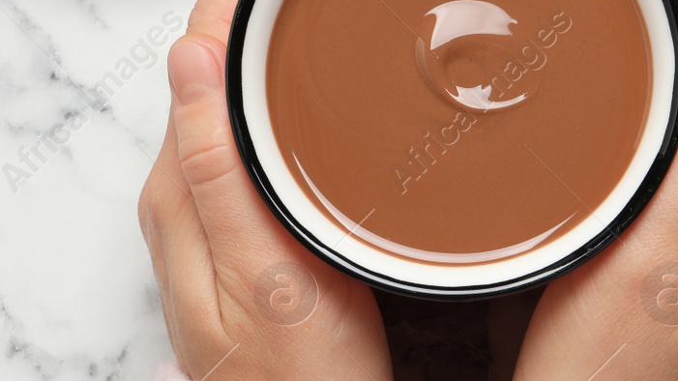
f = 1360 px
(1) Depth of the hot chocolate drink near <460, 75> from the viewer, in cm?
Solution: 24.1 centimetres
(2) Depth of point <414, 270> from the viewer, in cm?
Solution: 24.4 centimetres
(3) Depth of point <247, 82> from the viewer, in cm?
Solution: 24.4 centimetres
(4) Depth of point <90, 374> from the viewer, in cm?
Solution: 32.4 centimetres
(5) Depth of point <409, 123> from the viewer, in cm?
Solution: 24.3 centimetres
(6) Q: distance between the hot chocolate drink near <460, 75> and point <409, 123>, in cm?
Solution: 1.3 centimetres
